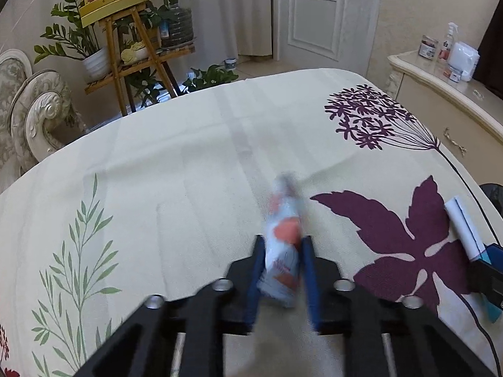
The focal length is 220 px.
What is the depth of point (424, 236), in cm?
12.7
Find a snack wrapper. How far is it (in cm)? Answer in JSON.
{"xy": [279, 282], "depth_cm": 9.2}
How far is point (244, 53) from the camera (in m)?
1.686
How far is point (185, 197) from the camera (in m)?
0.145
